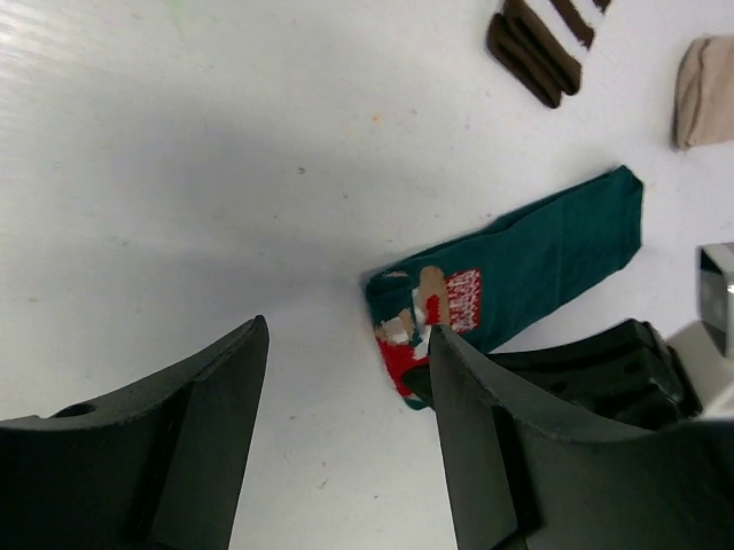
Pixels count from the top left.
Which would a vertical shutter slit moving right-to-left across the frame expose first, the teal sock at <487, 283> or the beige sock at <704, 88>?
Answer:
The beige sock
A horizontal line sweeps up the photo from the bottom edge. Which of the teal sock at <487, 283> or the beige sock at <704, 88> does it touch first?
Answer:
The teal sock
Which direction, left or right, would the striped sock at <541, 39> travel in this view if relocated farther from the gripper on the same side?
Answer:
Right
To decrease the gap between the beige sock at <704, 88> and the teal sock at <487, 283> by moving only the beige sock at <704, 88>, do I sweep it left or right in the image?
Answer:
Left
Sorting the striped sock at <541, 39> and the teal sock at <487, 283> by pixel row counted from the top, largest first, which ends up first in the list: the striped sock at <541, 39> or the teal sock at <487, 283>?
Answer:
The teal sock
